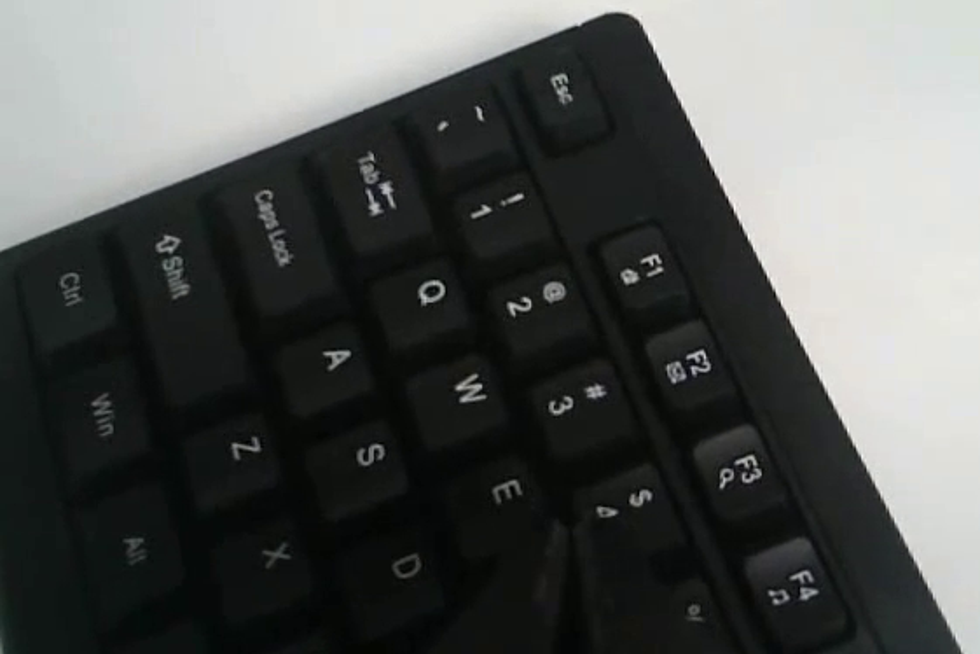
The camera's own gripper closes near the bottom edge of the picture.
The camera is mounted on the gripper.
Along the camera's viewing axis, the keyboard at x=308, y=375 is 14.7 cm out.
The arm's lateral step to align the jaws with the keyboard at x=308, y=375 is 4.4 cm left.
To point right at the keyboard at x=308, y=375, the image-frame shift for the gripper is up.
